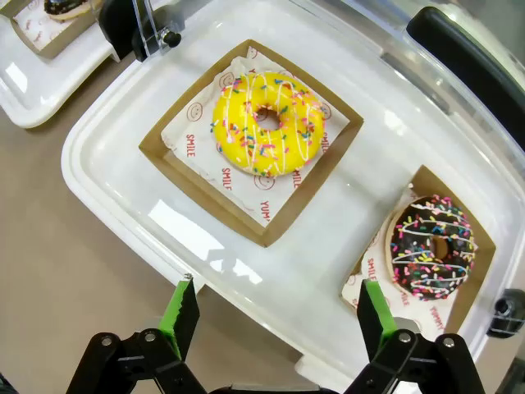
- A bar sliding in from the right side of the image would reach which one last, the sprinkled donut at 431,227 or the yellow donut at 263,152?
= the yellow donut
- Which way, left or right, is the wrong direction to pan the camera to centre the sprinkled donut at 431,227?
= left
